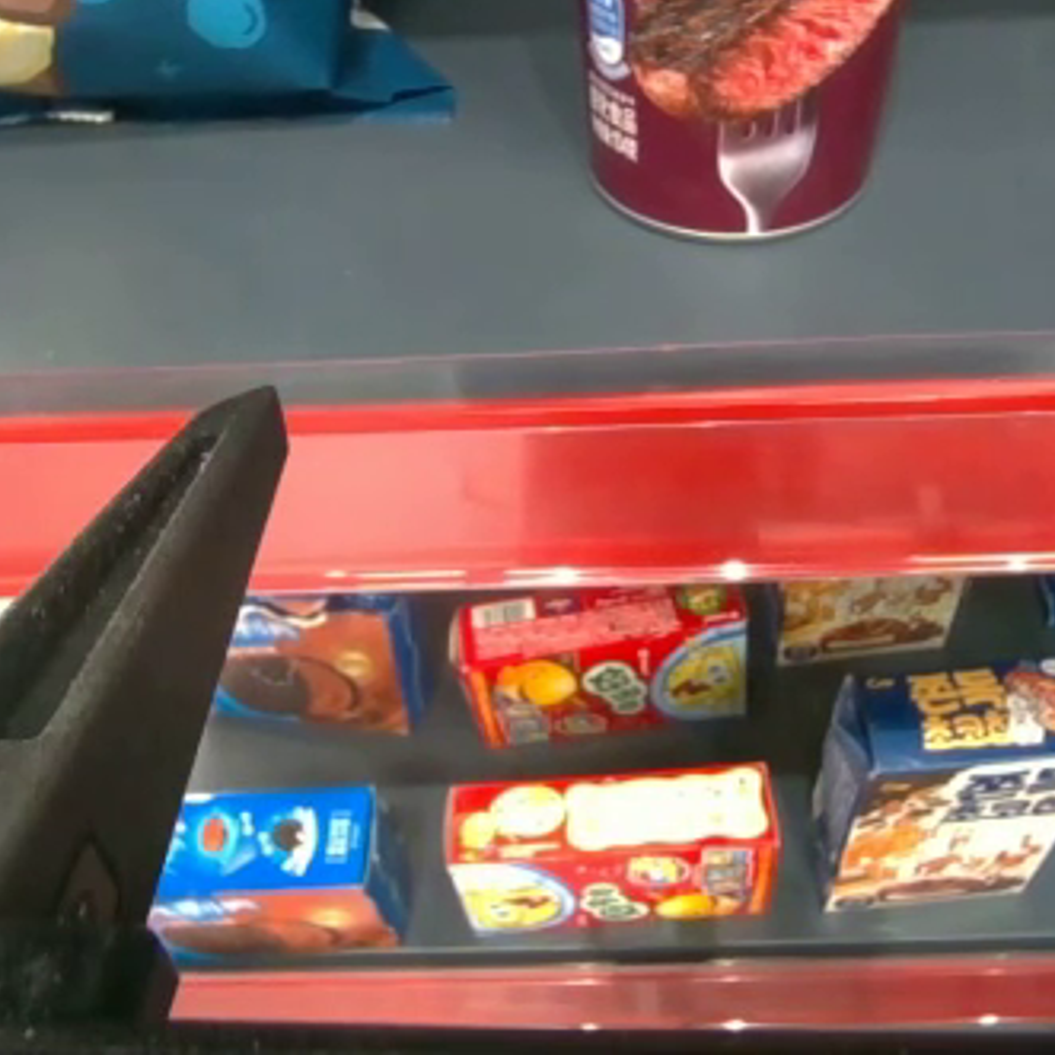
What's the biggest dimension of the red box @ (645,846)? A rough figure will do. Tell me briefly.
Roughly 14 centimeters at its longest.
